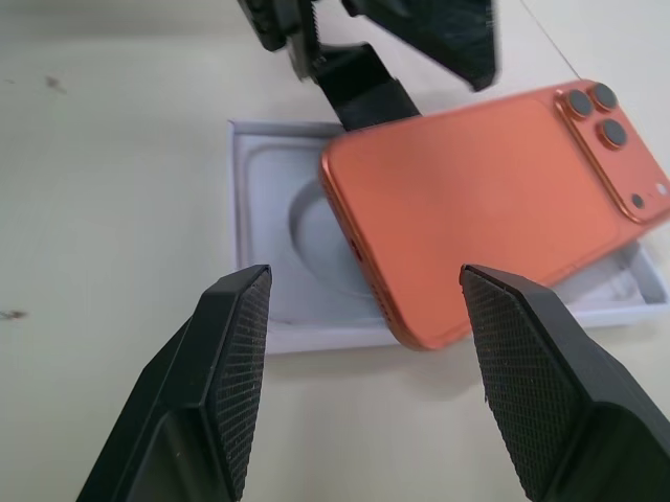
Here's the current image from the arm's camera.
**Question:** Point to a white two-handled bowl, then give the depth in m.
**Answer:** not found

**Question:** Locate the white box and estimate the distance from the camera (m).
**Answer:** x=288, y=296, 0.152 m

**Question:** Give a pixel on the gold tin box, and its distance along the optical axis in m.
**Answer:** not in view

